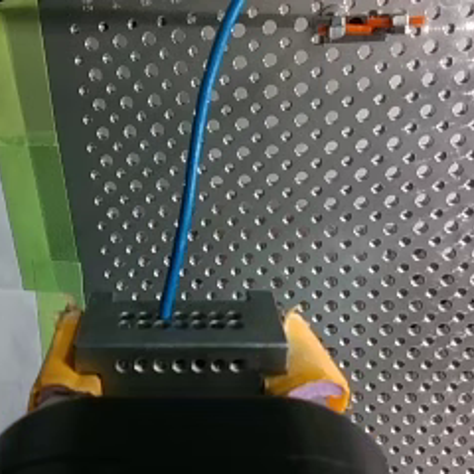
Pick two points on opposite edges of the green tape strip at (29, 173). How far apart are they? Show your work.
Real size ≈ 5.0 cm
Endpoints: (0, 178), (62, 168)
Size in the image = √((62 − 0)² + (178 − 168)²) = 63 px
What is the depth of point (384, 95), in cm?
39.3
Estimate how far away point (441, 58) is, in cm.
37.8
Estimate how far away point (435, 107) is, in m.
0.389
